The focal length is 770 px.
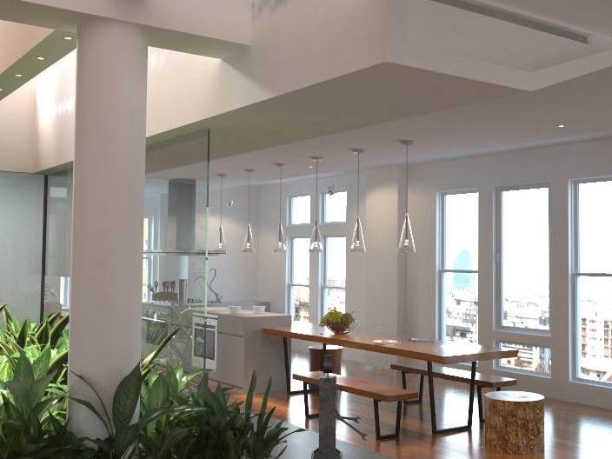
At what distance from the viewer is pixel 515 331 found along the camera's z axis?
864 cm

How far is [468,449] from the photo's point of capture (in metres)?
5.95

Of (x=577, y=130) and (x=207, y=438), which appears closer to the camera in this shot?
(x=207, y=438)

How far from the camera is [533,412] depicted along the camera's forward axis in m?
5.79

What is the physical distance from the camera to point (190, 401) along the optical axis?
14.1 ft

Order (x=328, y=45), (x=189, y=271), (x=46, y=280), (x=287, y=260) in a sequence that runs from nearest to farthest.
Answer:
(x=328, y=45)
(x=189, y=271)
(x=46, y=280)
(x=287, y=260)

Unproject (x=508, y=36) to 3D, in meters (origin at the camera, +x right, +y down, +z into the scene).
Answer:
(0.98, -0.93, 3.66)

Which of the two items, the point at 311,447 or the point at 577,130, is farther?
the point at 577,130

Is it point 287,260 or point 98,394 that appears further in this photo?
point 287,260

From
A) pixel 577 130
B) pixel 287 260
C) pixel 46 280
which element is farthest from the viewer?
pixel 287 260

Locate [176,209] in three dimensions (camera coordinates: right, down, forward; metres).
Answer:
(-0.85, -0.13, 5.12)

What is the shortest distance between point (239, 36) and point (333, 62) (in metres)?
0.80

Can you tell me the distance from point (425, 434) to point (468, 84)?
3.85m

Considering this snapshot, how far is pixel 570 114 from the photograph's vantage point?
542cm

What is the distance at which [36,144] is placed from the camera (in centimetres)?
754

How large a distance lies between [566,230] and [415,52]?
5.42 metres

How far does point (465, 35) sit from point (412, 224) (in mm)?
6684

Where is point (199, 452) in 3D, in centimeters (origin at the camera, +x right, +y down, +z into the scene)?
(-52, 109, 384)

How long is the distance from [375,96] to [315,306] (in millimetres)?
8410

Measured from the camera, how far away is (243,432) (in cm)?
387

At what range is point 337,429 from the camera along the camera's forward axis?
21.8 feet

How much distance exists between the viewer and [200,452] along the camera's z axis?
3841 millimetres

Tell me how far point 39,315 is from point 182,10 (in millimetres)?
4763
